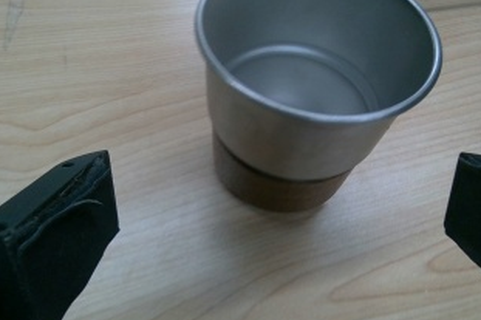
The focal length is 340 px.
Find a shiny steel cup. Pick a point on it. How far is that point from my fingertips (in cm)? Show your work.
Where the fingertips would meet: pixel (276, 163), depth ≈ 11.2 cm
Shiny steel cup: pixel (319, 45), depth ≈ 14.9 cm
Ahead = object depth − fingertip depth = 14.9 − 11.2 = 3.7 cm
Right of the fingertips ≈ 2.3 cm
Down from the fingertips ≈ -5.2 cm
Distance = √(ahead² + right² + down²) = √(3.7² + 2.3² + (-5.2)²) = 6.8 cm
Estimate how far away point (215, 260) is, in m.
0.150
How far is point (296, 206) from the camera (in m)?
0.149
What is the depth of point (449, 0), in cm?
25.9
